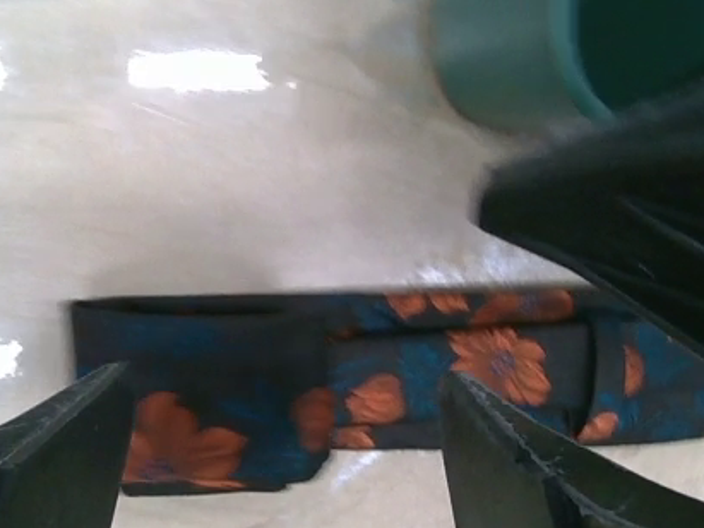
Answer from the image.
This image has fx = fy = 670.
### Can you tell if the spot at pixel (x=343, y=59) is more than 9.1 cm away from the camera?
yes

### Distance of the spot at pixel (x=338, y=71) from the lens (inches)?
8.8

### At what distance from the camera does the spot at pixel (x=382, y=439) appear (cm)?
24.3

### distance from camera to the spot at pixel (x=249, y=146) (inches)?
8.6

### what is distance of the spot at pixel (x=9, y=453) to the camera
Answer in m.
0.092

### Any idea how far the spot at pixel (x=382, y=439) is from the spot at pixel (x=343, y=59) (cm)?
13.4

